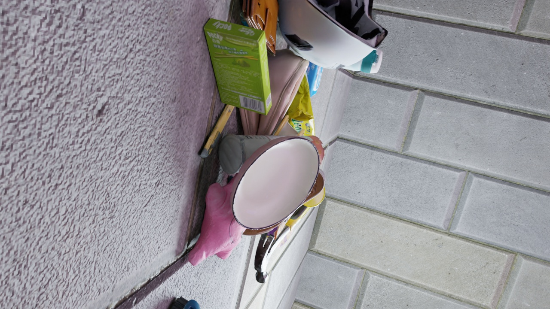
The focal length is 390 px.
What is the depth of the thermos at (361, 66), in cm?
96.1
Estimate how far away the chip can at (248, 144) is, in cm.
75.6
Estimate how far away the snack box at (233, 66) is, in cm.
59.6
